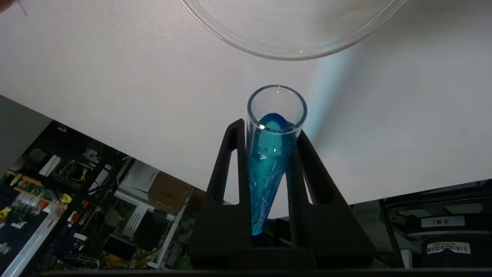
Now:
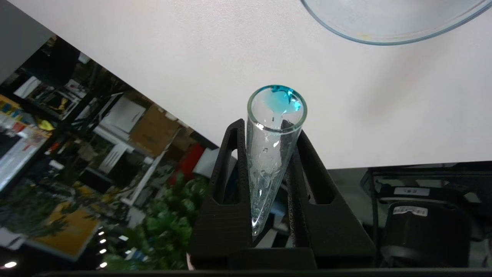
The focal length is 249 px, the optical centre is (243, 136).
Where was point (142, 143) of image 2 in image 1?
[161, 201]
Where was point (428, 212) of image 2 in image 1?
[470, 248]
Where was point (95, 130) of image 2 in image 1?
[115, 194]
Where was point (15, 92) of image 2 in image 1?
[40, 172]
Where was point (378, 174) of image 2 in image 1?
[393, 206]
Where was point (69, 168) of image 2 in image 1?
[95, 237]
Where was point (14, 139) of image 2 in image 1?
[42, 217]
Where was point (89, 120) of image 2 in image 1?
[107, 187]
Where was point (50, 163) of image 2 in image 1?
[74, 235]
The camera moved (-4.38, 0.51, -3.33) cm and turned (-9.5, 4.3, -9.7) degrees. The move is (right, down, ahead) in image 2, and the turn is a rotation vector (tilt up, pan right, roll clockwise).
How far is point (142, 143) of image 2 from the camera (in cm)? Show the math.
Same point in image 1: (161, 201)
Lens distortion: small
Without the rotation = (161, 201) rotated by (9.5, -4.3, 9.7) degrees = (136, 144)
Parallax in x = 136 - 142 = -6 px, too small to triangulate
Depth by eye ≈ 231.8 cm
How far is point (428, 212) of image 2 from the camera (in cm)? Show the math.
Same point in image 1: (470, 248)
Lens distortion: small
Without the rotation = (470, 248) rotated by (9.5, -4.3, 9.7) degrees = (409, 227)
Parallax in x = 409 - 428 = -19 px
Pixels from centre = 409 - 243 = 166 px
Depth = (focal length * move right - pixels from centre * move ahead) / parallax = (249 * (-4.38) - 166 * (-3.33)) / (-19) = (-1090.62 - (-552.78)) / (-19) = -537.84 / (-19) = 28.3 cm
